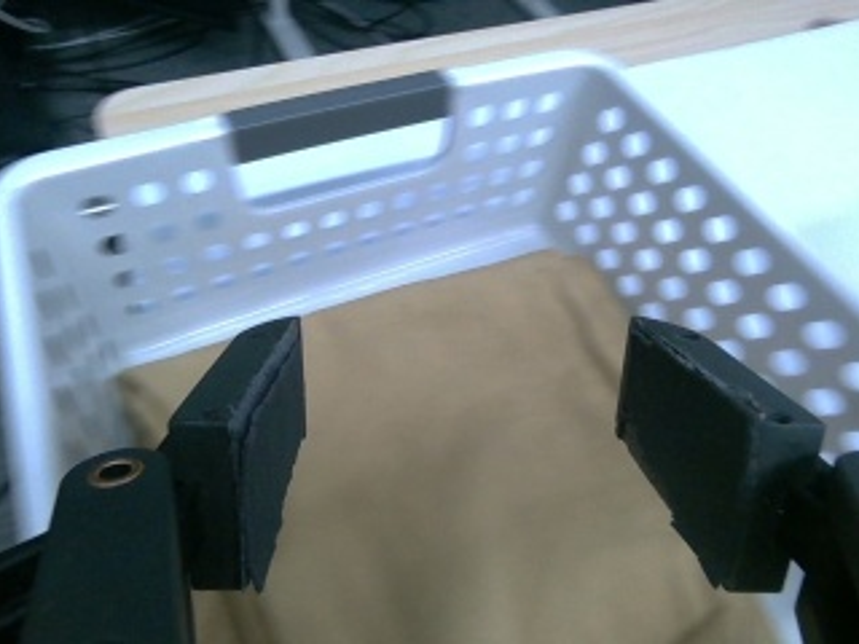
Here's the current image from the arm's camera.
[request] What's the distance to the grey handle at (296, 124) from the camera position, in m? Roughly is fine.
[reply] About 0.18 meters
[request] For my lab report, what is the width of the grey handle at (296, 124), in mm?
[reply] About 15 millimeters
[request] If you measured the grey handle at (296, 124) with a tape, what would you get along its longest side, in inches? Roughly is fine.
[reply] About 3 inches
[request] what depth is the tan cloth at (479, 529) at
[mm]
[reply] About 179 millimeters
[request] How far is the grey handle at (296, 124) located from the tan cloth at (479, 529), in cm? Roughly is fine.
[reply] About 14 centimeters
